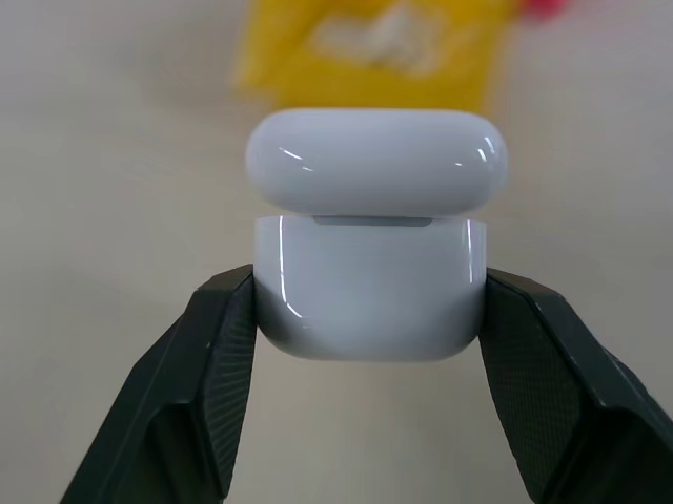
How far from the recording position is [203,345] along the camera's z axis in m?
0.07

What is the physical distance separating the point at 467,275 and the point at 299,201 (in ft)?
0.12

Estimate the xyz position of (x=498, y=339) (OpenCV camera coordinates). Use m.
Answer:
(0.033, 0.017, 0.082)

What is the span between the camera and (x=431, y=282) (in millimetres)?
84

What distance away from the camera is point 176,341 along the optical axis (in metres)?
0.07

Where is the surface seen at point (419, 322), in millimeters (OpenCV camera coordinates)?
(17, 14, 83)

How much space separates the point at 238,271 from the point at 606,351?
0.07 meters

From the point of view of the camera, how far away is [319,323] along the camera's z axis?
84mm

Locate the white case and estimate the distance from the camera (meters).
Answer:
[370,284], 0.085 meters

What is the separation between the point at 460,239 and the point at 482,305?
0.049 feet

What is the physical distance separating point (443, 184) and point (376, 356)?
36mm

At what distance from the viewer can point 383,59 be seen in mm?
235

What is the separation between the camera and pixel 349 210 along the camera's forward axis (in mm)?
81

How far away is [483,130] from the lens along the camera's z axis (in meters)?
0.08

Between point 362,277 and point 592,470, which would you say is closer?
point 592,470

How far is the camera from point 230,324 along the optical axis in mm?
74

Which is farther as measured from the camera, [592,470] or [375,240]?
[375,240]
